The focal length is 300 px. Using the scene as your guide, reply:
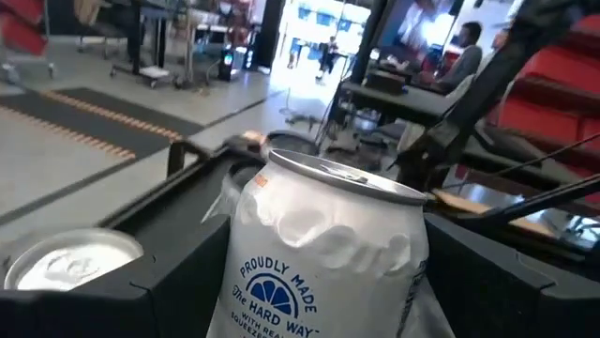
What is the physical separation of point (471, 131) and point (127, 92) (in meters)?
3.568

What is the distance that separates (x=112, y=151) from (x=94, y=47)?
3.485m

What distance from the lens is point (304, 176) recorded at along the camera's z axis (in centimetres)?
8.4

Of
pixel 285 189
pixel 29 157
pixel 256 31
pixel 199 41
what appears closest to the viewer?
pixel 285 189

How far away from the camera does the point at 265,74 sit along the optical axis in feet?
17.316

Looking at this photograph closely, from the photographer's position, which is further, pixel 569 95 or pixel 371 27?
pixel 569 95

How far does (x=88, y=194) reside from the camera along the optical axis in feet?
5.401

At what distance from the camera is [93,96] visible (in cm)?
292.1

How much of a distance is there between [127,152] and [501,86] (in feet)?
7.501

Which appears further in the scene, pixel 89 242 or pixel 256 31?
pixel 256 31

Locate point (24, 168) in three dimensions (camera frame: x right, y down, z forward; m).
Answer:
(-1.588, -0.021, 1.718)

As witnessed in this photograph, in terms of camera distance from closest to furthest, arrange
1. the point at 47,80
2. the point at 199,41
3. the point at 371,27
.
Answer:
the point at 371,27 < the point at 47,80 < the point at 199,41

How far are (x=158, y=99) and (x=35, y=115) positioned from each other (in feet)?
3.771

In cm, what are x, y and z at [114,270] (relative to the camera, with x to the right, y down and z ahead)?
(-3.9, 2.1, 6.3)

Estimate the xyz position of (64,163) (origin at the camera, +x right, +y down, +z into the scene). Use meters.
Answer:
(-1.462, -0.052, 1.843)

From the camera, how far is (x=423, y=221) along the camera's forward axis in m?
0.089

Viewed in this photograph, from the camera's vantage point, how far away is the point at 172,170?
0.500 metres

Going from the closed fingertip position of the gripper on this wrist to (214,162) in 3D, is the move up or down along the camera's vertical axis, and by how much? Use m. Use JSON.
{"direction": "up", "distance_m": 0.036}

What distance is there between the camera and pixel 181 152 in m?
0.527

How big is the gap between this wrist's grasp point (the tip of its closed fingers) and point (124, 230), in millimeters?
324

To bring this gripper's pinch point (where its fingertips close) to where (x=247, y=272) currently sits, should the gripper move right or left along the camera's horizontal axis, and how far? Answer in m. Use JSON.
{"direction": "left", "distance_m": 0.025}

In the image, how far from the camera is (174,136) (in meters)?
2.546

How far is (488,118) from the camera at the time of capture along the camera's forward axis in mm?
2125

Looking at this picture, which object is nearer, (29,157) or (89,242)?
(89,242)

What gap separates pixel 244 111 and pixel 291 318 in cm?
365.1

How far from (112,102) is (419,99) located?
2.910m

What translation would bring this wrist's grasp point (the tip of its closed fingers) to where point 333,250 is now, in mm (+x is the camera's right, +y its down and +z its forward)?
(-3, 0, -34)
